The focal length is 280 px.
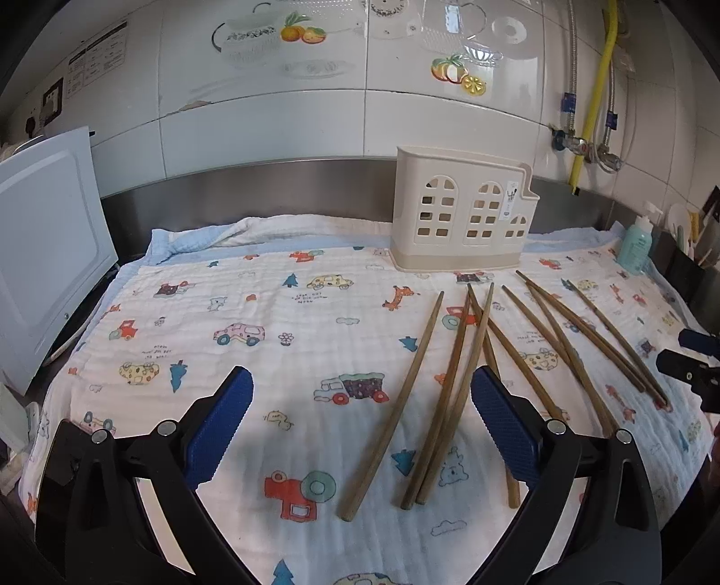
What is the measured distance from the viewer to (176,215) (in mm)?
367

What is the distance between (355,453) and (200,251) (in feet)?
1.167

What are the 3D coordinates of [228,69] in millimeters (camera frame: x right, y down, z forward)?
(-195, -321, 270)

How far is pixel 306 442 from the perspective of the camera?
0.160 m

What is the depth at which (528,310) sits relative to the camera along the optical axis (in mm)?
266

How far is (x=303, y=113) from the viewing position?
0.337 metres

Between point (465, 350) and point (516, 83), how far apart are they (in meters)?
0.460

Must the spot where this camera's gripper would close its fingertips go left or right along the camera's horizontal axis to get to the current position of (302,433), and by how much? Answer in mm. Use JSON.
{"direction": "left", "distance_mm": 40}

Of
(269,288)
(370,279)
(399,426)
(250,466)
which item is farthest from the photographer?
(370,279)

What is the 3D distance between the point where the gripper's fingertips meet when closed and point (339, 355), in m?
0.097

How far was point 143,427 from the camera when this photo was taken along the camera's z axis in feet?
0.470

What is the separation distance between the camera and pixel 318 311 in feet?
0.876

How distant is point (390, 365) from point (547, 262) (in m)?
0.333

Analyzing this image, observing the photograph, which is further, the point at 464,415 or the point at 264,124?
the point at 264,124

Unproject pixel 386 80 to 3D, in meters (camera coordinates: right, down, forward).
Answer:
(0.034, -0.309, 0.321)

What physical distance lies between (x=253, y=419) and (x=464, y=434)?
14.8 cm

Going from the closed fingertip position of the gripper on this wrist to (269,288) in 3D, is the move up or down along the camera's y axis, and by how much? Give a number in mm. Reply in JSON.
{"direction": "up", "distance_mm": 37}

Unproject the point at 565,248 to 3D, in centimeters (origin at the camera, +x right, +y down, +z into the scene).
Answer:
(39.0, -8.3, 42.7)

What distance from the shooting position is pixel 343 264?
0.339 m

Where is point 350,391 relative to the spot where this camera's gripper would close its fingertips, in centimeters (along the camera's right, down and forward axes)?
(-0.9, 3.9, 6.5)

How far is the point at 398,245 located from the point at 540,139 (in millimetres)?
381

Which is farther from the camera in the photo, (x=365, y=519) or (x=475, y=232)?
(x=475, y=232)

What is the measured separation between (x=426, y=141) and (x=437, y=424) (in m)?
0.394

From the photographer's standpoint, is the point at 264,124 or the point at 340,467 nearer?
the point at 340,467

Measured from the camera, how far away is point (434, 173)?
0.860 ft

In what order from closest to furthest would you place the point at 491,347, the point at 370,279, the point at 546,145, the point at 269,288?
the point at 491,347
the point at 269,288
the point at 370,279
the point at 546,145

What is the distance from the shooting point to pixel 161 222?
36.6 cm
